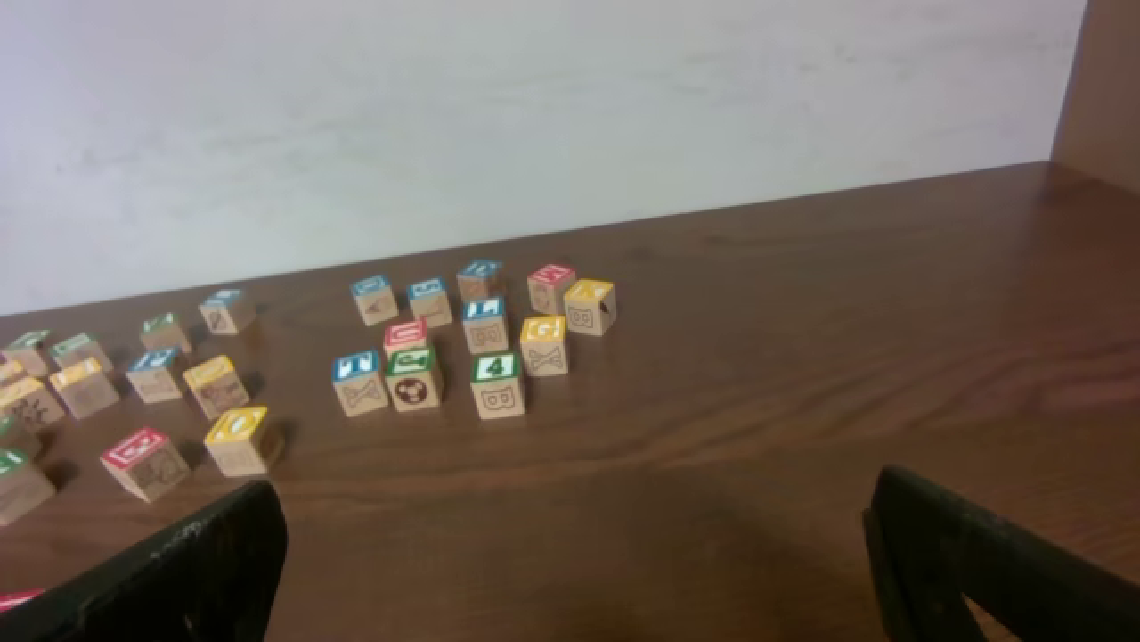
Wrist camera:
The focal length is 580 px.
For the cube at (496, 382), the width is 3 cm.
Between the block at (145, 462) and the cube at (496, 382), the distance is 21 cm.
